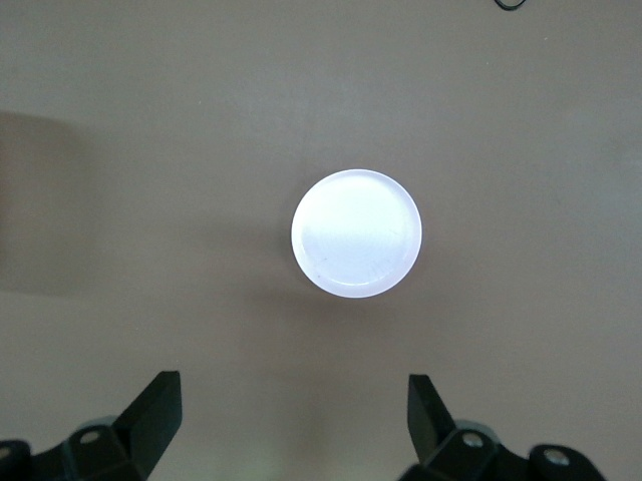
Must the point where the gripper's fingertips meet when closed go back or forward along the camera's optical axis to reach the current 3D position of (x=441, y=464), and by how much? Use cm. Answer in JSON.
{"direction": "back", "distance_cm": 6.8}

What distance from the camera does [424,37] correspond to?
0.52m

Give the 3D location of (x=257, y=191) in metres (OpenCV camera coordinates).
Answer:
(-0.094, -0.072, 0.554)

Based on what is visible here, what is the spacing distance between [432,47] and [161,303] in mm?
533

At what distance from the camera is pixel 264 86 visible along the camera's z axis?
528 millimetres

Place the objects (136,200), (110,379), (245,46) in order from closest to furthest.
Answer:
(245,46)
(136,200)
(110,379)

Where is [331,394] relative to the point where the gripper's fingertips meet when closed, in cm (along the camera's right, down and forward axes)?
(2.4, 18.2, 45.1)

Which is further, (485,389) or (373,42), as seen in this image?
(485,389)

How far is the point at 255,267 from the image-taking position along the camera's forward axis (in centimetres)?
57.5

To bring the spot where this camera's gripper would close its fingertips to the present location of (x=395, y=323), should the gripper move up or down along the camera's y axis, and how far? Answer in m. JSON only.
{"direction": "down", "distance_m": 0.064}

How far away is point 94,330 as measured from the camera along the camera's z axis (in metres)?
0.59

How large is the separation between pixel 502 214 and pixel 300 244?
297 millimetres

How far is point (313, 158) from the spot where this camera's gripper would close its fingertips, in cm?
42.2

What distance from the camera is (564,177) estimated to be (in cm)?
55.6

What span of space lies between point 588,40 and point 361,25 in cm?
30.9

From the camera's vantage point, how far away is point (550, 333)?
60.0 centimetres

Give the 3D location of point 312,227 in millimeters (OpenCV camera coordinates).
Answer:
(-16, -20, 557)

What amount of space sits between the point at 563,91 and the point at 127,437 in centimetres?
63.3

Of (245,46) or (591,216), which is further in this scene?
(591,216)

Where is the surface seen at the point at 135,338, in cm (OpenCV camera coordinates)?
(-28.8, 14.8, 59.3)

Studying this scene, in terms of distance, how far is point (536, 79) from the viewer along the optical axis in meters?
0.53

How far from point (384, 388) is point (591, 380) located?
332 mm

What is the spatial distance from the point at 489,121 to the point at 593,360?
412mm

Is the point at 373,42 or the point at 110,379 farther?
the point at 110,379

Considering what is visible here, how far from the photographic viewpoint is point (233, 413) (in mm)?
618

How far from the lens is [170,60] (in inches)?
20.47

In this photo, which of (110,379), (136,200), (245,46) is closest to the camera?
(245,46)
